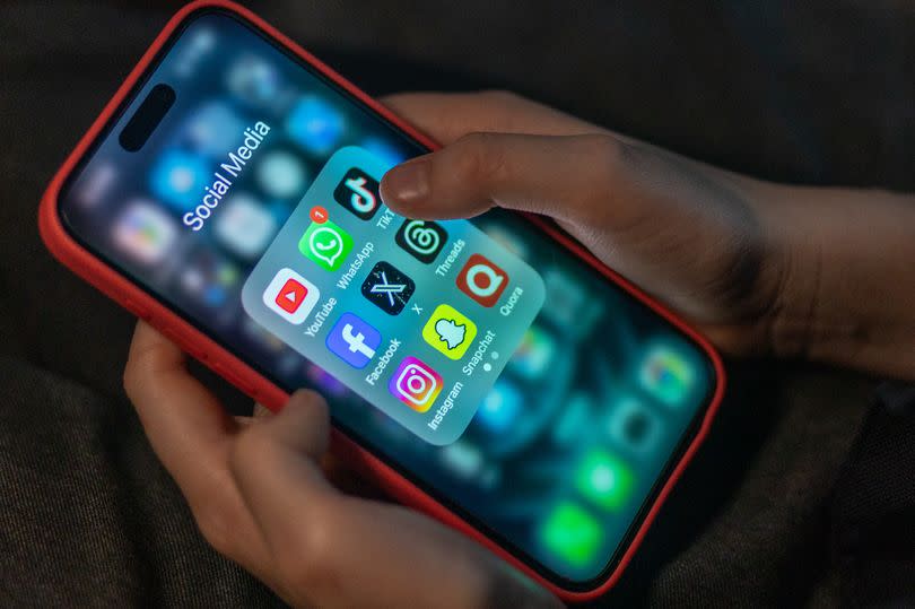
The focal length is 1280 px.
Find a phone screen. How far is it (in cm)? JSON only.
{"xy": [394, 298], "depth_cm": 27.7}
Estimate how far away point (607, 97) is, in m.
0.34
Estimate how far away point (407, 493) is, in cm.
26.7
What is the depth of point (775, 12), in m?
0.34
